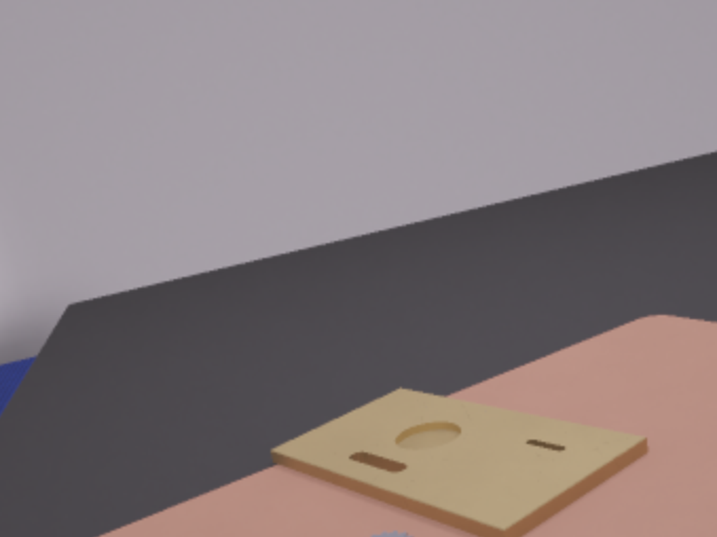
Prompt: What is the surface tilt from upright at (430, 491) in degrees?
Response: about 89°

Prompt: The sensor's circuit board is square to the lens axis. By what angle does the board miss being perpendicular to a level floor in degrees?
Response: about 11°

